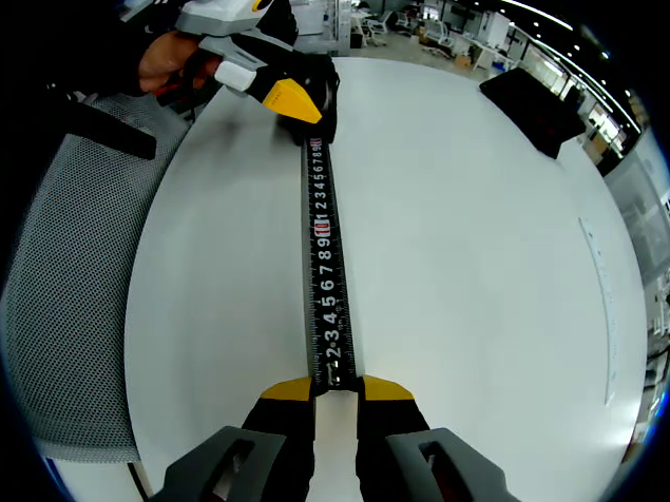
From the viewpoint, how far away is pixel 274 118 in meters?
0.236

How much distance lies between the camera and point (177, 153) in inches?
8.80

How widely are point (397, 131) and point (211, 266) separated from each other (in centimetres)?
22.6

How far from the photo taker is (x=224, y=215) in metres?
0.173

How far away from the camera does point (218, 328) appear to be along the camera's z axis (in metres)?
0.134

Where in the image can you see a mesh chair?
(72, 303)

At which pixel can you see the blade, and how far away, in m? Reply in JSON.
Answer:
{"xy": [319, 261], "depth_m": 0.133}

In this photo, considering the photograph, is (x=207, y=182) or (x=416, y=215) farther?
(x=207, y=182)

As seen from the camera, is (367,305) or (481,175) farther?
(481,175)

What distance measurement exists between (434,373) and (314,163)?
181mm

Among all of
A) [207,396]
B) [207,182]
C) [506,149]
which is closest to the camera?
[207,396]

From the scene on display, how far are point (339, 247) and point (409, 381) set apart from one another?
0.098m

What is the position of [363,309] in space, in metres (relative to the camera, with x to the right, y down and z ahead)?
(0.018, 0.038, 0.140)

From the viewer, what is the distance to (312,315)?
0.392ft

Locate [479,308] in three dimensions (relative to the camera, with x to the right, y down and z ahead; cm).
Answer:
(10.8, 4.1, 13.8)

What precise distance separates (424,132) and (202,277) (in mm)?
266

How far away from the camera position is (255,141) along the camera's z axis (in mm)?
215

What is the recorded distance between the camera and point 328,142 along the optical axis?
199 millimetres

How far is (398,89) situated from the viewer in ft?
0.858
